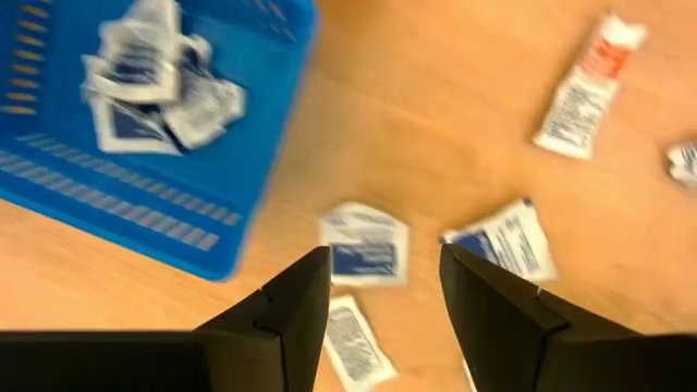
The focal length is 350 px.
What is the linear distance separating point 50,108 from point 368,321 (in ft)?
0.690

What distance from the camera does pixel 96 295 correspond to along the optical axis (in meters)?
0.221

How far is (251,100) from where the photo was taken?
0.590ft

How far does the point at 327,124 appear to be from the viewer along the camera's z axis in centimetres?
18.2

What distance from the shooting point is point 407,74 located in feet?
0.565

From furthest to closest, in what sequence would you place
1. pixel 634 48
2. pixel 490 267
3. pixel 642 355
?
pixel 634 48 → pixel 490 267 → pixel 642 355

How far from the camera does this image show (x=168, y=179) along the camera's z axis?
19.1 centimetres

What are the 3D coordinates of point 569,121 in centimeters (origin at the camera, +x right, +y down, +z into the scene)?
(10.5, -3.7, 16.8)

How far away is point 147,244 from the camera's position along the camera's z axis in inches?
5.72

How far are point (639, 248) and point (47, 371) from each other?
23.2cm

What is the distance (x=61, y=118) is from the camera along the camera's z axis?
7.45 inches

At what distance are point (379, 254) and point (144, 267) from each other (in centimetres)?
14.3

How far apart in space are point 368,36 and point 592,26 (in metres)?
0.102

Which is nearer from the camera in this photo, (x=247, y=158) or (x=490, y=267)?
(x=490, y=267)

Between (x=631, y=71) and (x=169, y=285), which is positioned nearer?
(x=631, y=71)

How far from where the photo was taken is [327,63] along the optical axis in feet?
0.573

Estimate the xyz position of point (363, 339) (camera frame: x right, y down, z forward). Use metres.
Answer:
(0.007, 0.083, 0.208)

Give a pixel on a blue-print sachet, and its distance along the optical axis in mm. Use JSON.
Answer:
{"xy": [365, 242], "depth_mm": 192}
